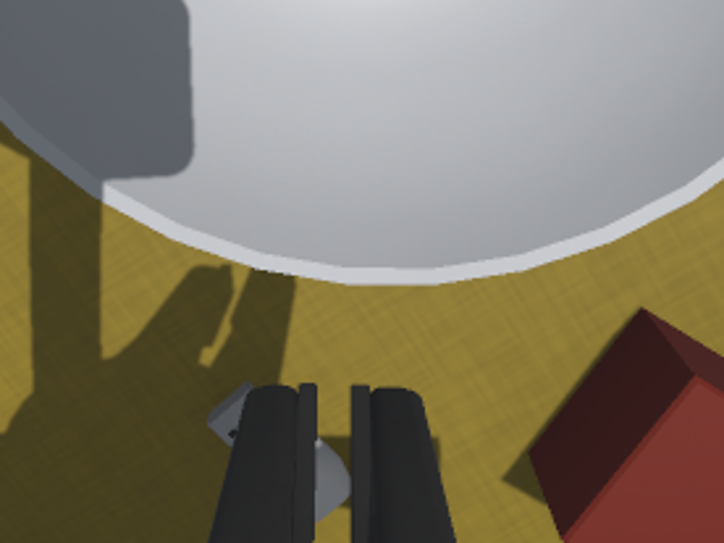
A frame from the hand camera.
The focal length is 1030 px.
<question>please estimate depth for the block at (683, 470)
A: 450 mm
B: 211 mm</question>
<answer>B</answer>
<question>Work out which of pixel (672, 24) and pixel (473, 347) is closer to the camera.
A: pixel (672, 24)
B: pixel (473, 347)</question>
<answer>A</answer>
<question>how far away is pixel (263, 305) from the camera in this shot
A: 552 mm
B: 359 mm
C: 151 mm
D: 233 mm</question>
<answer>D</answer>
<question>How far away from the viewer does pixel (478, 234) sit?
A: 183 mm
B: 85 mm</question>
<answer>A</answer>
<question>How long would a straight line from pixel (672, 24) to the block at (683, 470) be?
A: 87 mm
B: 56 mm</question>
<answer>A</answer>
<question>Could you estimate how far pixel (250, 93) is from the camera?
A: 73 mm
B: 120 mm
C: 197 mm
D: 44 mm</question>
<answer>C</answer>
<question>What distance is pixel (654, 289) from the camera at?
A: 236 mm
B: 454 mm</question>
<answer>A</answer>
